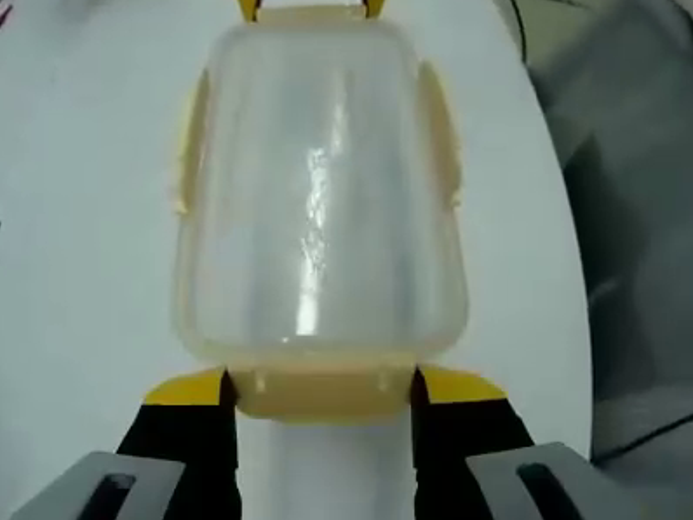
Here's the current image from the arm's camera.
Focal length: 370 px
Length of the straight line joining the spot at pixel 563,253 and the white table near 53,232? Best guess: 0.467 meters.
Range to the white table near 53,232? I'd estimate 0.278 meters.
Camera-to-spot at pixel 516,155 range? The camera is 0.301 meters from the spot at pixel 516,155.
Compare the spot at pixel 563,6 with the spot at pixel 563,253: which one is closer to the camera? The spot at pixel 563,253 is nearer the lens.
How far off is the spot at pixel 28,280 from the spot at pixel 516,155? 0.479 meters or so.
